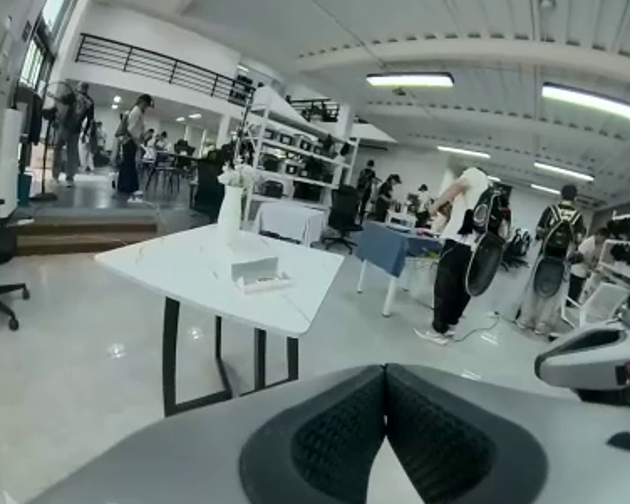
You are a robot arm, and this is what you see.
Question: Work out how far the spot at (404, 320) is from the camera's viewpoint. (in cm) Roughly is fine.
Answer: I'd say 226cm.

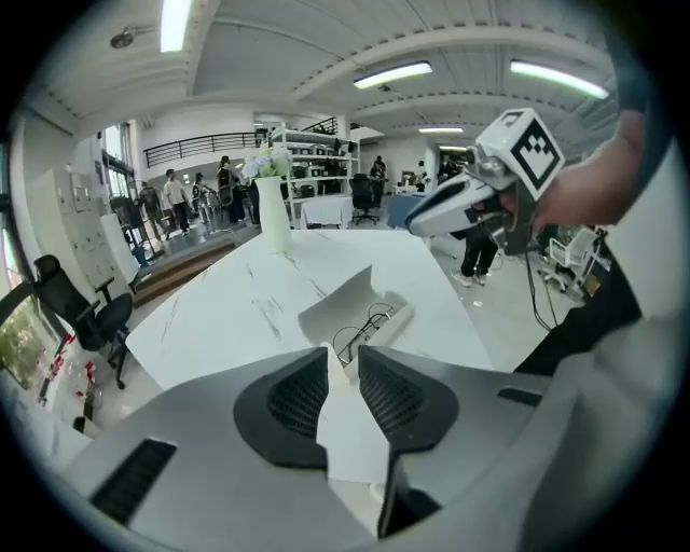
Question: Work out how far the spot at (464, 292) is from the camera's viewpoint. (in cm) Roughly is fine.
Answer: I'd say 142cm.

